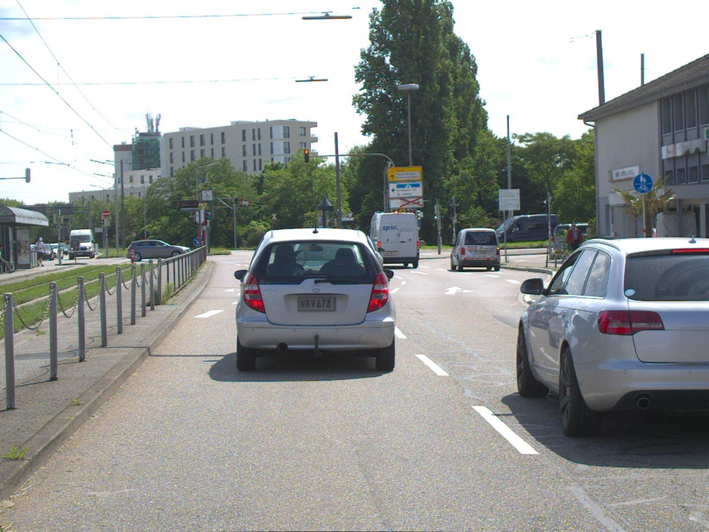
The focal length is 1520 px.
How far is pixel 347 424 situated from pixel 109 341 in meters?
8.33

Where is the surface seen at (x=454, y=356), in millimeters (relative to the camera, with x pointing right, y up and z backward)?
(1247, -1117, -18920)

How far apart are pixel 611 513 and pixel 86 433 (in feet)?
14.9

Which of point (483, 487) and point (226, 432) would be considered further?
point (226, 432)

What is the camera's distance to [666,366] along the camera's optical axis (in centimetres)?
993

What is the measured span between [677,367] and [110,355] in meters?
8.79

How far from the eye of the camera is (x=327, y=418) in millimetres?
12352

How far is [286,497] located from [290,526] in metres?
0.87

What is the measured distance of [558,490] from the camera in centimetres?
890

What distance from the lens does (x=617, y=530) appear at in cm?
774

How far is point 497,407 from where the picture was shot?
1338 cm

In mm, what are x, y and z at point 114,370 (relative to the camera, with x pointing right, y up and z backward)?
(-2431, -1054, -15389)

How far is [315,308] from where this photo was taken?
16.0 metres

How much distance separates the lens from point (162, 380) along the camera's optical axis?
50.5 ft

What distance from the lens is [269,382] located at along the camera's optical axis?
51.3 ft

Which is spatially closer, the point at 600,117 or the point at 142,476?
the point at 142,476

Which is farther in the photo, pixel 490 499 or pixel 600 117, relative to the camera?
pixel 600 117

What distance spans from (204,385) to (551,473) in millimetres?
5987

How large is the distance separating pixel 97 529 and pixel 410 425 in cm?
465

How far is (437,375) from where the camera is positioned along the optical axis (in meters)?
16.4

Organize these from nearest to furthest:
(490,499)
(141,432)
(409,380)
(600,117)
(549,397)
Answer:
(490,499) < (141,432) < (549,397) < (409,380) < (600,117)

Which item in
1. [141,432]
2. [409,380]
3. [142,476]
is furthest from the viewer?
[409,380]

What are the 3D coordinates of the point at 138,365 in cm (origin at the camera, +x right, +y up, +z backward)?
(-230, -106, -1611)
